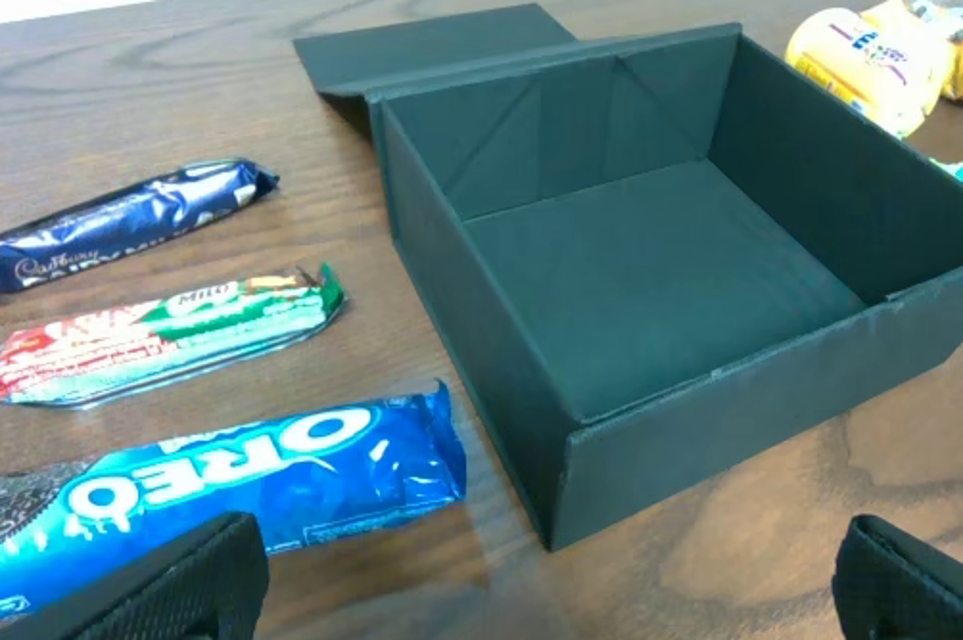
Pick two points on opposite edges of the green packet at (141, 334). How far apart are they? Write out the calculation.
True size ≈ 3.3 cm
Endpoints: (134, 306), (154, 386)
Apparent size = √((154 − 134)² + (386 − 306)²) = 82 px
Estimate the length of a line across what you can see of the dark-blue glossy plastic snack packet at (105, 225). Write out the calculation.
True size ≈ 2.8 cm
Endpoints: (96, 198), (117, 257)
Apparent size = √((117 − 96)² + (257 − 198)²) = 63 px
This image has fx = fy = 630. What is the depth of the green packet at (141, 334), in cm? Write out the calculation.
Distance = focal length × true size ÷ apparent size = 630 × 3.3 ÷ 82 = 25.4 cm
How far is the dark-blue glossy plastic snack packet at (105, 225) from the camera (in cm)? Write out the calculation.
Distance = focal length × true size ÷ apparent size = 630 × 2.8 ÷ 63 = 28.0 cm
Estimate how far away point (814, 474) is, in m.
0.245
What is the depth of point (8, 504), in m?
0.177
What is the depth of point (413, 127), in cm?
27.5
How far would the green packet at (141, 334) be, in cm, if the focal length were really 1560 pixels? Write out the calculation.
Distance = focal length × true size ÷ apparent size = 1560 × 3.3 ÷ 82 = 62.8 cm
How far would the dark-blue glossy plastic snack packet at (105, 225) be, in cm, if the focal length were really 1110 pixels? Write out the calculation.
Distance = focal length × true size ÷ apparent size = 1110 × 2.8 ÷ 63 = 49.3 cm
